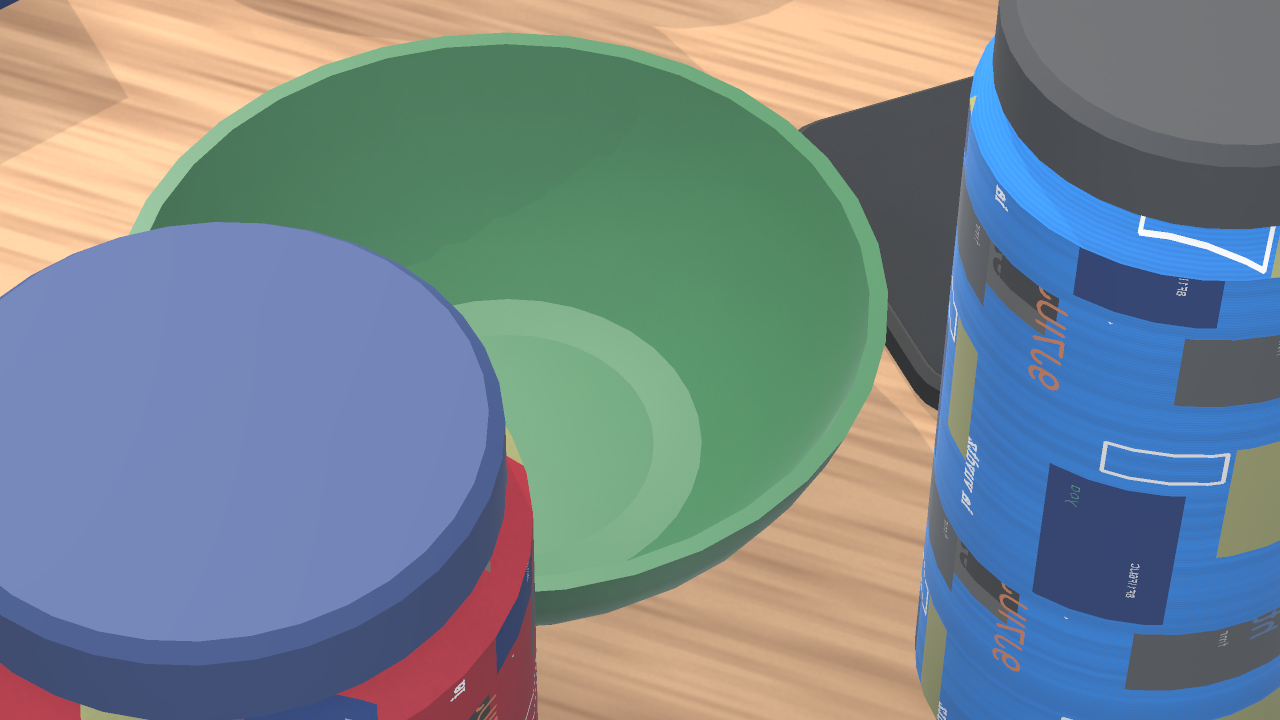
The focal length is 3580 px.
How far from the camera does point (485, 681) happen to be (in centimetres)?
44.8

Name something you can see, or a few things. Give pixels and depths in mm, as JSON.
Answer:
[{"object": "bowl", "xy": [589, 276], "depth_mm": 625}]

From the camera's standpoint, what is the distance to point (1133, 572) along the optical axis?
50.7 cm

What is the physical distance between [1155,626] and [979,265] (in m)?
0.06

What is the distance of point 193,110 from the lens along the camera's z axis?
2.180ft

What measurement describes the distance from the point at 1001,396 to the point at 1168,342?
0.03 meters

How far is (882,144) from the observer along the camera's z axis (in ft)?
2.12

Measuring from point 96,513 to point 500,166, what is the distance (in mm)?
204

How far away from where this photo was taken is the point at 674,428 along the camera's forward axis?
606 mm

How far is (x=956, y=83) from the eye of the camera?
0.66 m

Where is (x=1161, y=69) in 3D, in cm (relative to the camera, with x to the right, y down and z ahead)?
(6.7, -3.7, 46.1)

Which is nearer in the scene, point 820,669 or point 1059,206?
point 1059,206

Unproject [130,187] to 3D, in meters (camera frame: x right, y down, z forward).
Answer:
(-0.093, -0.031, 0.651)

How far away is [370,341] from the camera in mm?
452

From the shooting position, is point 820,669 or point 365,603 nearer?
point 365,603

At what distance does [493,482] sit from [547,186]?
0.19 m

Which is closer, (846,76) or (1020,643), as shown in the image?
(1020,643)

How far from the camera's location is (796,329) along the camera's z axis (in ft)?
1.96
